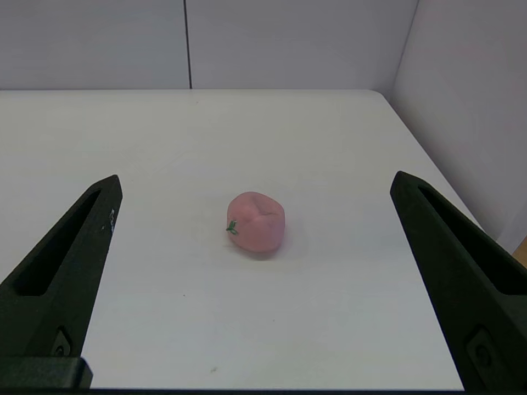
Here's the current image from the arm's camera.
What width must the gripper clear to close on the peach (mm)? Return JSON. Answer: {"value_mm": 53}
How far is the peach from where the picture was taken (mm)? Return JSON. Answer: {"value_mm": 307}
